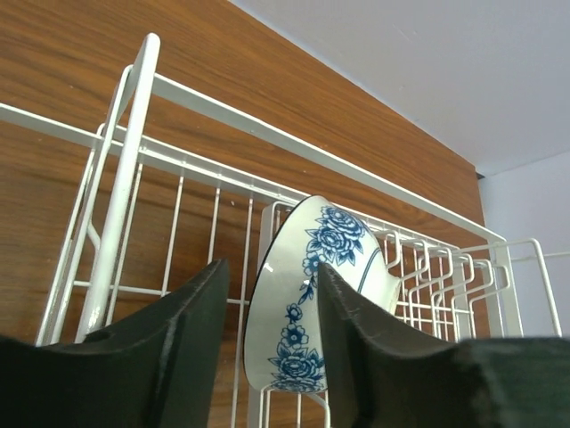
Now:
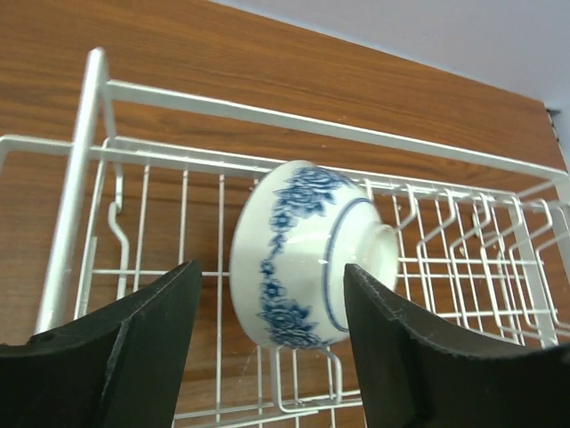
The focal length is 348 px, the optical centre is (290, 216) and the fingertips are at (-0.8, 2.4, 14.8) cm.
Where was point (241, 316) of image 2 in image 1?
[248, 356]
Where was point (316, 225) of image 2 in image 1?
[348, 273]
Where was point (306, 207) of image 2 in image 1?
[340, 253]
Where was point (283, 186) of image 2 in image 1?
[315, 226]
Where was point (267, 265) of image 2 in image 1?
[295, 310]
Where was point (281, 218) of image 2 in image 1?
[315, 262]
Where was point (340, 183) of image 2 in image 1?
[363, 230]
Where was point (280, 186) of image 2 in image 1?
[312, 226]
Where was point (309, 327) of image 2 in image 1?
[319, 376]
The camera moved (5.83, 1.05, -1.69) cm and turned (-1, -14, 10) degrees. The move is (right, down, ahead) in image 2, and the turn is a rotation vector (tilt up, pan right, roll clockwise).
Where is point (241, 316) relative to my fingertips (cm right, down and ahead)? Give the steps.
Same point in image 1: (248, 356)
Lens distortion: small
With the camera's turn undone = (248, 356) rotated by (1, 14, -10) degrees = (358, 348)
Shift in x = 358 - 241 = 117 px
Pixels from centre = 358 - 290 = 68 px
Depth = (focal length * move right - pixels from centre * move ahead) / shift = (348 * 5.83 - 68 * (-1.69)) / 117 = (2028.84 - (-114.92)) / 117 = 2143.76 / 117 = 18.3 cm
Right of the camera = (x - centre x) * depth / focal length = (241 - 290) * 18.3 / 348 = -2.6 cm
Down from the camera = (y - centre y) * depth / focal length = (316 - 216) * 18.3 / 348 = 5.3 cm
Offset = (right, down, depth) - fingertips = (-2.6, 5.3, 18.3) - (-0.8, 2.4, 14.8) = (-1.8, 2.9, 3.5) cm
Between the fingers? no
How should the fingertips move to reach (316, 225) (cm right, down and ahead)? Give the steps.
Same point in image 1: (348, 273)
Lens distortion: small
With the camera's turn undone = (348, 273) rotated by (1, 14, -10) degrees = (450, 251)
Shift in x = 450 - 316 = 134 px
Pixels from centre = 450 - 290 = 160 px
Depth = (focal length * move right - pixels from centre * move ahead) / shift = (348 * 5.83 - 160 * (-1.69)) / 134 = (2028.84 - (-270.4)) / 134 = 2299.24 / 134 = 17.2 cm
Right of the camera = (x - centre x) * depth / focal length = (316 - 290) * 17.2 / 348 = 1.3 cm
Down from the camera = (y - centre y) * depth / focal length = (225 - 216) * 17.2 / 348 = 0.4 cm
Offset = (right, down, depth) - fingertips = (1.3, 0.4, 17.2) - (-0.8, 2.4, 14.8) = (2.1, -2.0, 2.4) cm
Between the fingers? no
